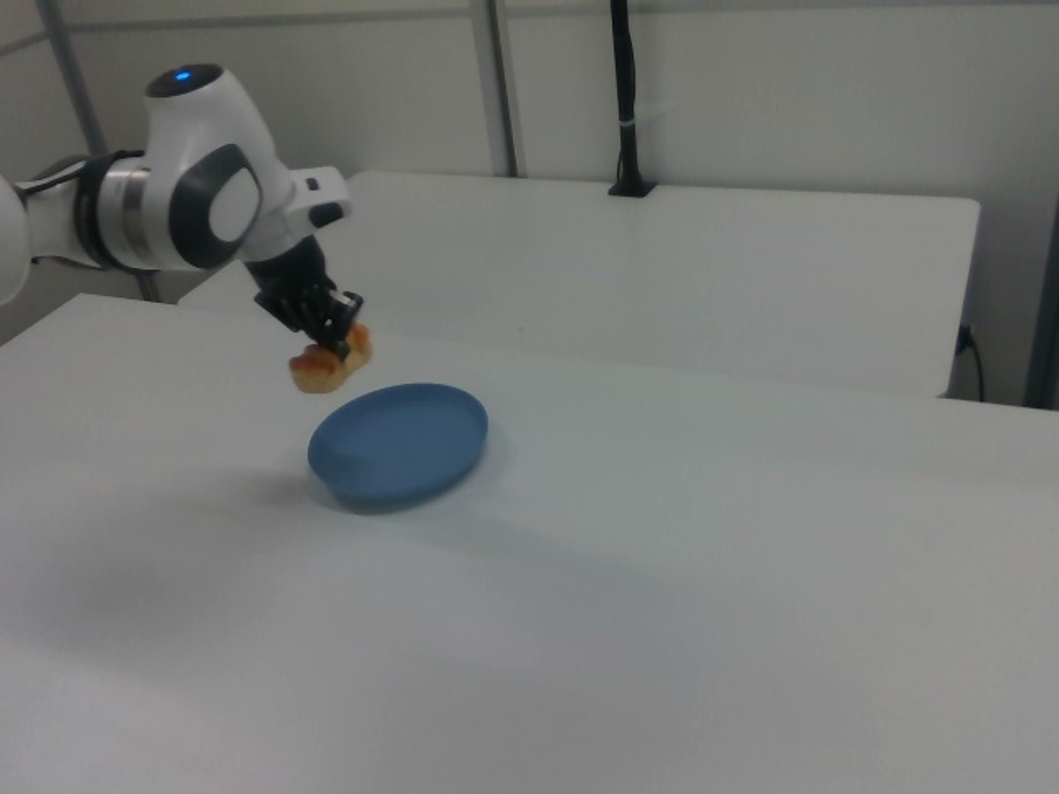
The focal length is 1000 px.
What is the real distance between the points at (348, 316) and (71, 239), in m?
0.276
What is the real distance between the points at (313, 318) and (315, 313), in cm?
0.8
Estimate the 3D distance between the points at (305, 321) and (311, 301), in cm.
4.3
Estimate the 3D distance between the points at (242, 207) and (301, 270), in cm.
13.9
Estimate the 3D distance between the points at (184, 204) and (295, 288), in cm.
19.8
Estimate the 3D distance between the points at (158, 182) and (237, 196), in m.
0.065
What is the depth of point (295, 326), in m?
1.096
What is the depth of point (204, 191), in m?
0.827
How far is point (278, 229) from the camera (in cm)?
94.8
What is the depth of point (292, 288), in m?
1.003
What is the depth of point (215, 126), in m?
0.854
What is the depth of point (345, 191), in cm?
97.2
